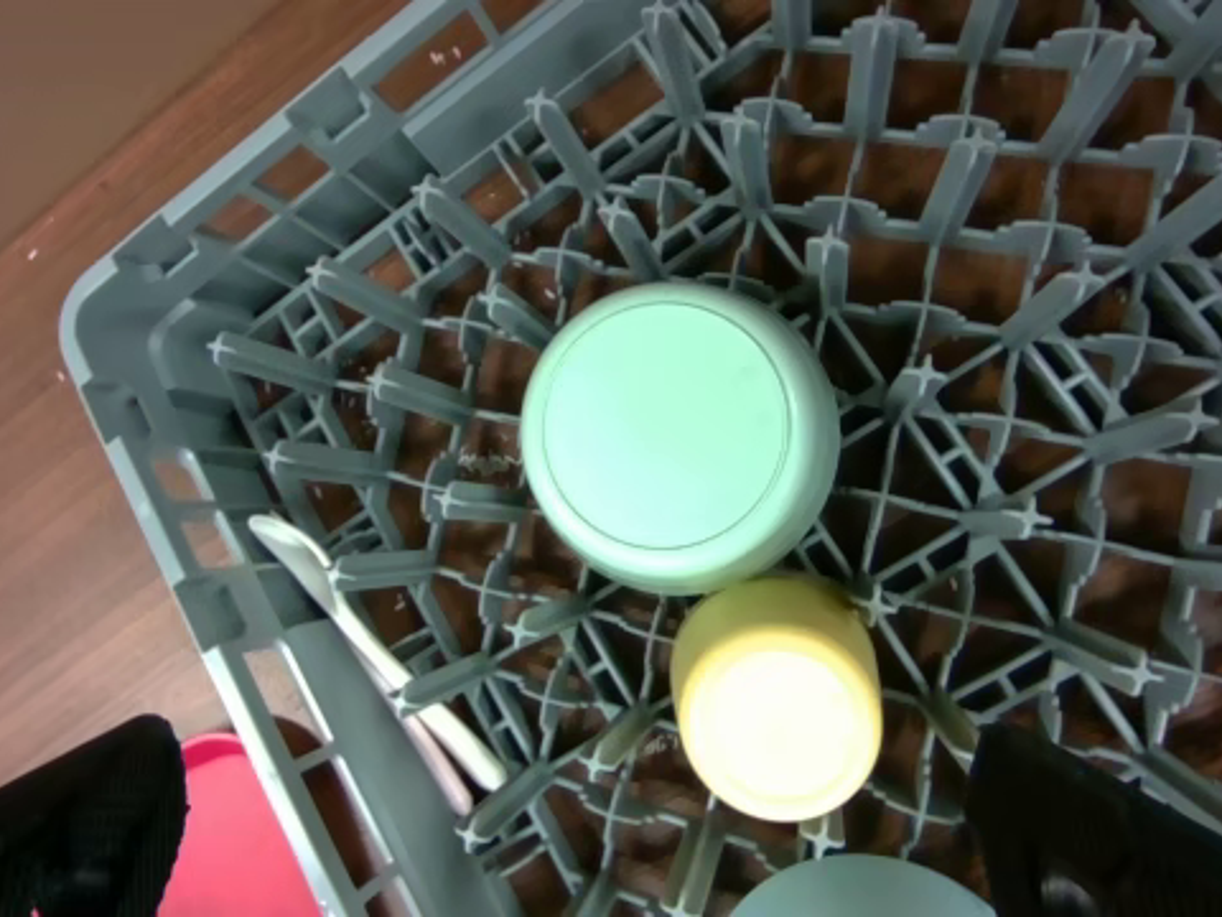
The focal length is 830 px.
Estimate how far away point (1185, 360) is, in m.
0.306
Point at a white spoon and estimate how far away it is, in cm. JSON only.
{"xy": [291, 546], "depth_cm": 35.5}
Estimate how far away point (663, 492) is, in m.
0.271
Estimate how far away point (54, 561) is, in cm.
46.1
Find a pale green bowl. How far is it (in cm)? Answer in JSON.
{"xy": [681, 406], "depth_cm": 27.1}
